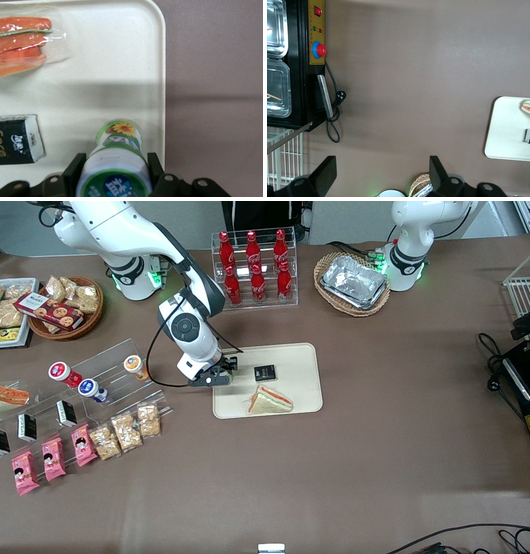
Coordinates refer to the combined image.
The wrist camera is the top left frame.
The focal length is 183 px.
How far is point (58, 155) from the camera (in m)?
0.233
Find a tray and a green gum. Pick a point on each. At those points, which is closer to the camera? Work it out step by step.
Tray: at (118, 54), depth ≈ 20.1 cm
Green gum: at (117, 171), depth ≈ 11.8 cm
Comparison: 11.8 < 20.1
Closer: green gum
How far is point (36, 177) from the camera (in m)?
0.242
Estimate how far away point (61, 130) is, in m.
0.225
